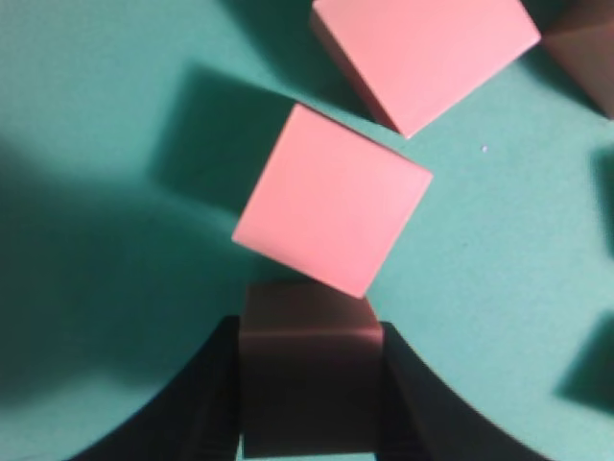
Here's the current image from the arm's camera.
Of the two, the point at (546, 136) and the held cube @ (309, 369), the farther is the point at (546, 136).
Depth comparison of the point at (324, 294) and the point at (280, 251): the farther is the point at (324, 294).
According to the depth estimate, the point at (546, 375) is 5.5 inches from the camera.
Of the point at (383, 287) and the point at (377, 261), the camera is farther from the point at (383, 287).
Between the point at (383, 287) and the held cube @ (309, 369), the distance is 1.5 inches.
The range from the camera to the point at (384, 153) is 3.6 inches.
